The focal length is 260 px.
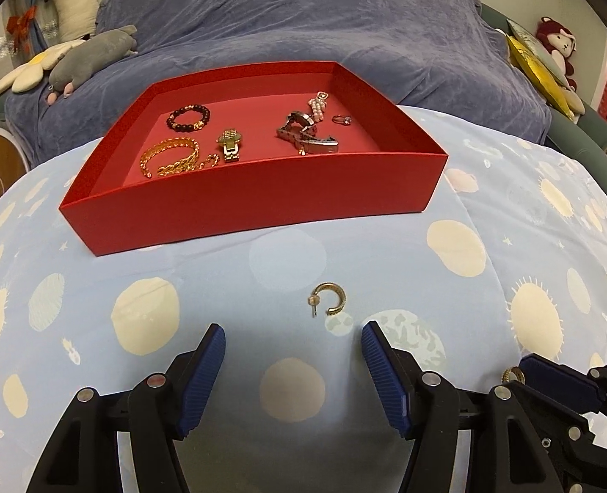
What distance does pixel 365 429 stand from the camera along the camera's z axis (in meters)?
0.093

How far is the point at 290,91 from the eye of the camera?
0.986 ft

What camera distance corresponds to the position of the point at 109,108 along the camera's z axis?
1.851 feet

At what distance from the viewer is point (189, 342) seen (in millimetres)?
115

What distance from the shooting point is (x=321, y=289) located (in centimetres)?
13.6

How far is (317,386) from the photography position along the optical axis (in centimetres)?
10.6

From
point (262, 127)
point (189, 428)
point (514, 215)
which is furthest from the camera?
point (262, 127)

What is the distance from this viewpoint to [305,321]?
0.125 meters

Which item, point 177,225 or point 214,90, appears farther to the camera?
point 214,90

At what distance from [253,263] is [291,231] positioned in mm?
31

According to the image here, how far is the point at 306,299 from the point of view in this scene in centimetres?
13.2

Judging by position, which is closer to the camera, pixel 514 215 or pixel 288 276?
pixel 288 276

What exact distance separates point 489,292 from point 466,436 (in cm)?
9.1

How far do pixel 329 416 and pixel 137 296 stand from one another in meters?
0.121

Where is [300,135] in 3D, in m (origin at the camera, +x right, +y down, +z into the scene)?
(-0.002, -0.102, 0.225)

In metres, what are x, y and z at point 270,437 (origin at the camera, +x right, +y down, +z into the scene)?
(-0.014, 0.082, 0.090)

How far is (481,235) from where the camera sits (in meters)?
0.167

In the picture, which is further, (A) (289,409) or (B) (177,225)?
(B) (177,225)

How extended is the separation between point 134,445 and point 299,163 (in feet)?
0.429

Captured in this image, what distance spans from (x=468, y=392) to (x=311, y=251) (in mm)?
109

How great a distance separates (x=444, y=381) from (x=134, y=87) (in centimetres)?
89.2

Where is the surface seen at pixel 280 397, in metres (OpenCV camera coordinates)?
(-0.010, 0.067, 0.102)

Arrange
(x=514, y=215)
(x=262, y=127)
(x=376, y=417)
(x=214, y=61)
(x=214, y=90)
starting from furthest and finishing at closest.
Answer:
(x=214, y=61), (x=214, y=90), (x=262, y=127), (x=514, y=215), (x=376, y=417)
